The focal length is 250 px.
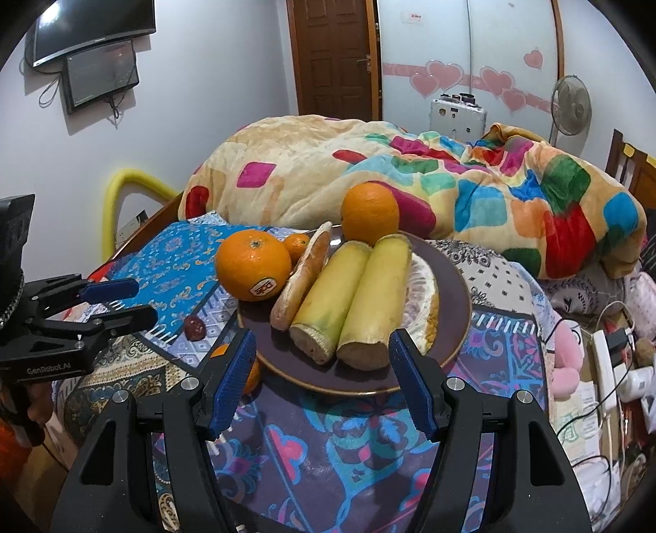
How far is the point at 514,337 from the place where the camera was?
0.165 meters

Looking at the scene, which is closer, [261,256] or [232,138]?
[261,256]

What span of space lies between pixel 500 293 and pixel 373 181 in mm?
291

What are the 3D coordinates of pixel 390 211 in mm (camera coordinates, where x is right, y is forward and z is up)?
(62, 217, 54)

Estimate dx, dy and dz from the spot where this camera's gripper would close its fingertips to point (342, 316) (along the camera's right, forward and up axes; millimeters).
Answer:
(13, 36, 7)

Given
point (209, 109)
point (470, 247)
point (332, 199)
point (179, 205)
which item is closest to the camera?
point (470, 247)

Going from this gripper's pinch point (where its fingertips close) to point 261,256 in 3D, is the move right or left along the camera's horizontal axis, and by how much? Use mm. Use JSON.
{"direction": "left", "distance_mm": 45}

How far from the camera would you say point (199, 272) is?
271 mm

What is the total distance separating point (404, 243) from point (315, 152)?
1.535ft

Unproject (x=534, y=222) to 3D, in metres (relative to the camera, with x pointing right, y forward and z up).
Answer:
(0.416, 0.356, 0.096)

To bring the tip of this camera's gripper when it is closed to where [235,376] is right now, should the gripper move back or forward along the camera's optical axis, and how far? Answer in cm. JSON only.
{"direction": "back", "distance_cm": 4.4}

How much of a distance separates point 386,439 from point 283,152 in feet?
2.118

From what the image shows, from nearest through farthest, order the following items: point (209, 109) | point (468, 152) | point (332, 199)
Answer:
point (332, 199)
point (468, 152)
point (209, 109)

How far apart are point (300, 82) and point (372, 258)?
2.756 meters

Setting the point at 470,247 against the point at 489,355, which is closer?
the point at 489,355

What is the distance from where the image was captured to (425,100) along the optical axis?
1.445 metres

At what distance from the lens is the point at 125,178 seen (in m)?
0.900

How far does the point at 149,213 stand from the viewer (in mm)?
1150

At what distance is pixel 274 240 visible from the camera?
0.654 feet

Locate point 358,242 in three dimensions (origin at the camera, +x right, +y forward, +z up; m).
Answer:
(0.034, 0.224, 0.026)

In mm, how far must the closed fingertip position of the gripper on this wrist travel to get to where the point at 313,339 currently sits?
23

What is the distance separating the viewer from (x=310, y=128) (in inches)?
29.89

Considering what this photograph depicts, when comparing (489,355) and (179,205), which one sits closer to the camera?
(489,355)

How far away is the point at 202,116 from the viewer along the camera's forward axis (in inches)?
51.64

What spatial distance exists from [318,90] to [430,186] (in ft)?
7.856

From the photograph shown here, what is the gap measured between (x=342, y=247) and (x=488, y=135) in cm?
104.1

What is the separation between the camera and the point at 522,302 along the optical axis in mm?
188
